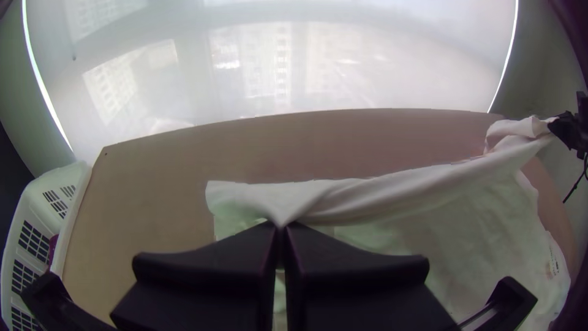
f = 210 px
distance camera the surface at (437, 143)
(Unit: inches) 11.7 in.
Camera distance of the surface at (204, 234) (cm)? 20.6 cm.
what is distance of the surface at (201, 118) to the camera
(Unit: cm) 56.7 cm.
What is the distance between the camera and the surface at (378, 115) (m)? 0.348 m.
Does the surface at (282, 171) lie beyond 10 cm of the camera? Yes.
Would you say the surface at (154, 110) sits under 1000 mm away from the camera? Yes.
